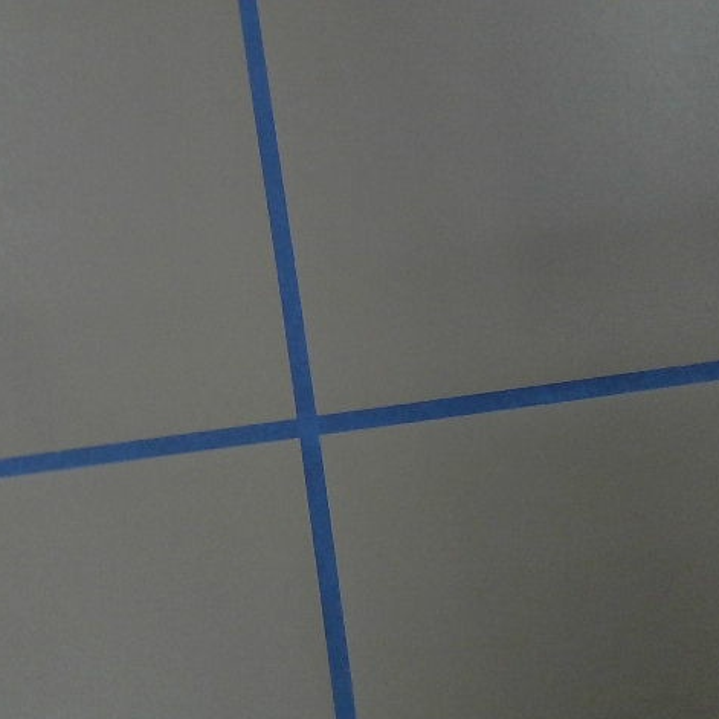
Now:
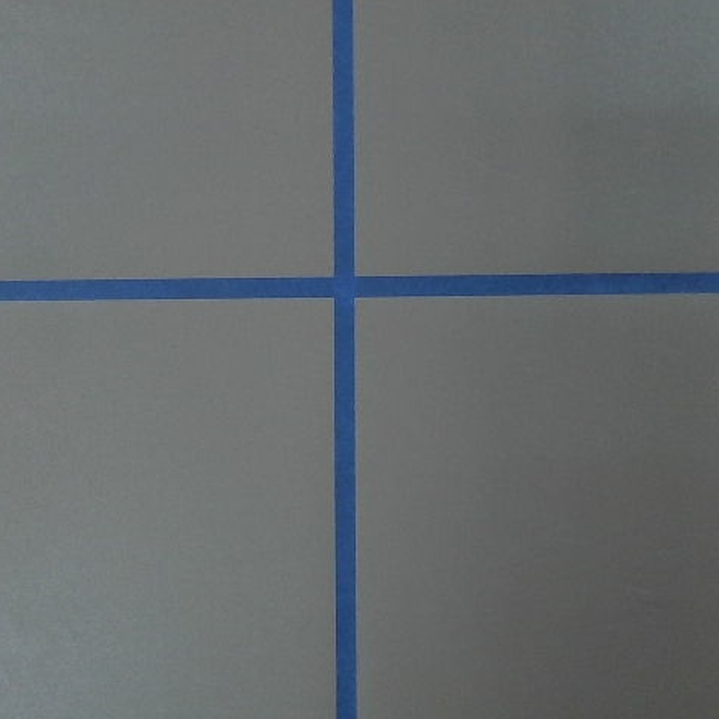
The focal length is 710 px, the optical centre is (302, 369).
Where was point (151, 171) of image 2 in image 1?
[115, 343]
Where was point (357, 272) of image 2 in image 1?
[319, 411]
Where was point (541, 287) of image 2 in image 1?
[491, 403]
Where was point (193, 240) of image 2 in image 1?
[160, 401]
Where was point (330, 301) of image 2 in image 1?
[296, 441]
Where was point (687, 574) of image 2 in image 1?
[683, 666]
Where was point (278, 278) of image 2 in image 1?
[244, 427]
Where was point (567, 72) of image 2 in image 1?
[482, 207]
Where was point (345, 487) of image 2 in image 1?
[335, 623]
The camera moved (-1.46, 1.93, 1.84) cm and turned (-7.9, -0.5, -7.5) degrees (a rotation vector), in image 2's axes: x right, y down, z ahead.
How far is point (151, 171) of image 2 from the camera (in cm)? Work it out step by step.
Match in image 1: (115, 343)
Lens distortion: small
Without the rotation = (115, 343) rotated by (7.9, 0.5, 7.5) degrees = (130, 220)
Parallax in y = 220 - 171 = 49 px
Pixels from centre = 220 - 369 = -149 px
Depth = (focal length * move down - pixels from centre * move ahead) / parallax = (710 * 1.93 - (-149) * 1.84) / 49 = (1370.3 - (-274.16)) / 49 = 1644.46 / 49 = 33.6 cm
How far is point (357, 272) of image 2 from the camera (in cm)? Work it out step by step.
Match in image 1: (319, 411)
Lens distortion: small
Without the rotation = (319, 411) rotated by (7.9, 0.5, 7.5) degrees = (326, 315)
Parallax in y = 315 - 272 = 43 px
Pixels from centre = 315 - 369 = -54 px
Depth = (focal length * move down - pixels from centre * move ahead) / parallax = (710 * 1.93 - (-54) * 1.84) / 43 = (1370.3 - (-99.36)) / 43 = 1469.66 / 43 = 34.2 cm
